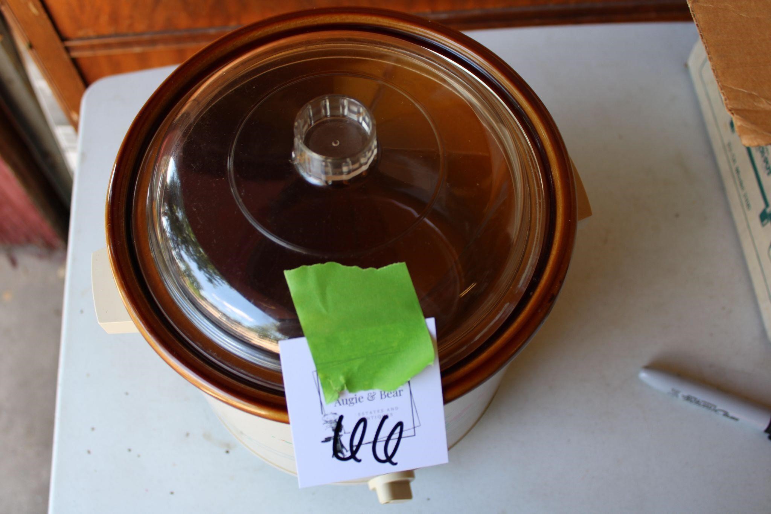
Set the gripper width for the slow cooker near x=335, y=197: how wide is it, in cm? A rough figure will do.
That'd be about 27 cm.
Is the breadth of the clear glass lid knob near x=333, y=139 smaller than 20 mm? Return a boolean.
false
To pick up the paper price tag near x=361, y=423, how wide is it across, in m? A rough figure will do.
0.08 m or so.
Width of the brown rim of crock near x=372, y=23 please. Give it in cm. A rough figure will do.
Something like 26 cm.
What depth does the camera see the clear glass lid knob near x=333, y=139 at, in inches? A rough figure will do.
About 19 in from the camera.
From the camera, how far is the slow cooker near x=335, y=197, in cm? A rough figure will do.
Somewhere near 48 cm.
